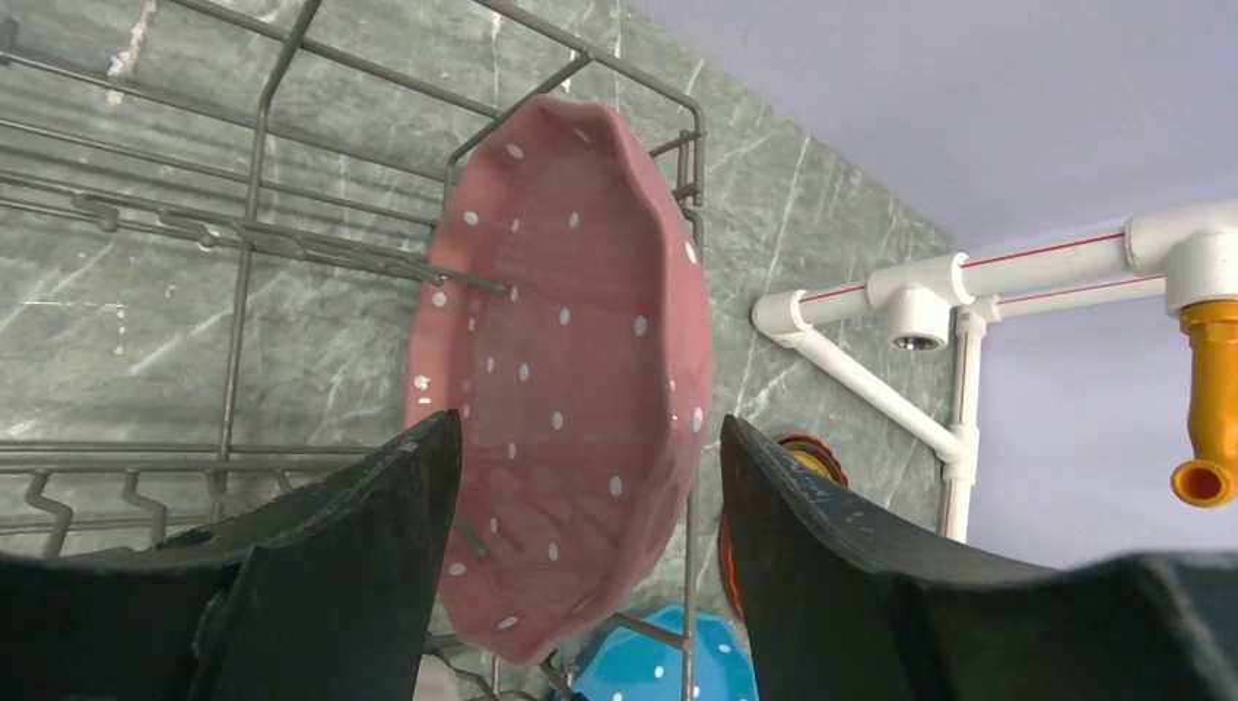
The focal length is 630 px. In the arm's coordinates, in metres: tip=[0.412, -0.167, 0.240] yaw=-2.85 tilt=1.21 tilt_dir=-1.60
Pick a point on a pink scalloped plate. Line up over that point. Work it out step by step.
Pink scalloped plate: pixel (565, 361)
Spot straight below the gripper: (320, 453)
Gap right in the image ≈ 0.031 m
Gap up in the image ≈ 0.028 m
Image right, in the arm's axes = (cos(yaw), sin(yaw)) = (cos(-2.85), sin(-2.85)) = (-0.958, -0.287)
Image up, in the arm's axes = (-sin(yaw), cos(yaw)) = (0.287, -0.958)
Move = gap right × image right + gap up × image up = 0.031 × (-0.958, -0.287) + 0.028 × (0.287, -0.958) = (-0.022, -0.036) m
New position = tip + move = (0.412, -0.167) + (-0.022, -0.036) = (0.390, -0.203) m
Distance to move = √((-0.022)² + (-0.036)²) = 0.042 m
Already lined up (within 0.02 m)? 0.042 ≥ 0.02, so no
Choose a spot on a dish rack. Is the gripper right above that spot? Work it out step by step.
Dish rack: pixel (57, 197)
Spot straight below the gripper: (320, 453)
Gap right in the image ≈ -0.117 m
Gap up in the image ≈ 0.102 m
Image right, in the arm's axes = (cos(yaw), sin(yaw)) = (cos(-2.85), sin(-2.85)) = (-0.958, -0.287)
Image up, in the arm's axes = (-sin(yaw), cos(yaw)) = (0.287, -0.958)
Move = gap right × image right + gap up × image up = -0.117 × (-0.958, -0.287) + 0.102 × (0.287, -0.958) = (0.141, -0.064) m
New position = tip + move = (0.412, -0.167) + (0.141, -0.064) = (0.553, -0.231) m
Distance to move = √(0.141² + (-0.064)²) = 0.155 m
Lined up (within 0.02 m)? 0.155 ≥ 0.02, so no
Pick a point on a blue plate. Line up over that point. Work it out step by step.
Blue plate: pixel (634, 665)
Spot straight below the gripper: (320, 453)
Gap right in the image ≈ 0.205 m
Gap up in the image ≈ -0.130 m
Image right, in the arm's axes = (cos(yaw), sin(yaw)) = (cos(-2.85), sin(-2.85)) = (-0.958, -0.287)
Image up, in the arm's axes = (-sin(yaw), cos(yaw)) = (0.287, -0.958)
Move = gap right × image right + gap up × image up = 0.205 × (-0.958, -0.287) + (-0.130) × (0.287, -0.958) = (-0.234, 0.066) m
New position = tip + move = (0.412, -0.167) + (-0.234, 0.066) = (0.178, -0.101) m
Distance to move = √((-0.234)² + 0.066²) = 0.243 m
Already lined up (within 0.02 m)? 0.243 ≥ 0.02, so no
